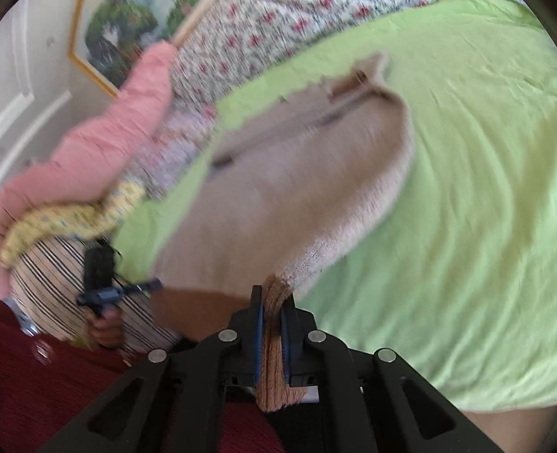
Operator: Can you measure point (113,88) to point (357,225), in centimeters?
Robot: 196.8 cm
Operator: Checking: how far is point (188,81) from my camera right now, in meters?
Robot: 0.745 m
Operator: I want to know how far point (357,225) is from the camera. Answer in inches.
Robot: 5.2 in
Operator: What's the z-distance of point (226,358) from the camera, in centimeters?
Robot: 6.9 cm
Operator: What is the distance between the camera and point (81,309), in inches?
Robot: 10.4 in
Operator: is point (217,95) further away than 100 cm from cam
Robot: no
